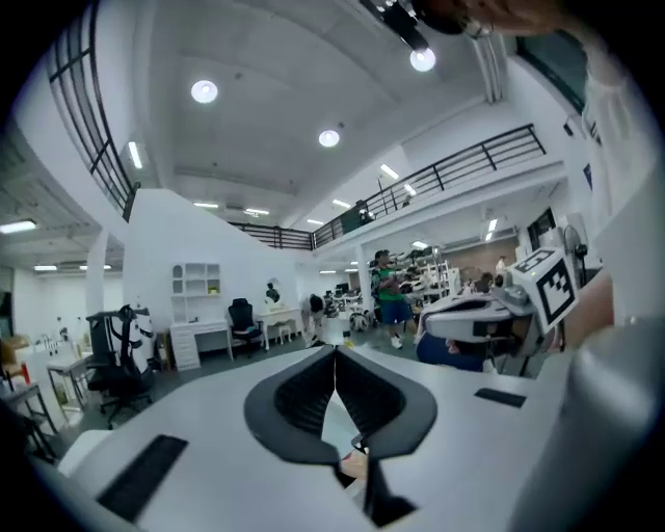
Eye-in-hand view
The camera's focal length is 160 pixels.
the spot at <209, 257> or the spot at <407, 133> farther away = the spot at <407, 133>
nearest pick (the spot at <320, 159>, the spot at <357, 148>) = the spot at <357, 148>
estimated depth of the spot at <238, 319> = 9.5 ft
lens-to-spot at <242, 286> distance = 10.6 ft
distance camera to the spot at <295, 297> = 13.6 ft
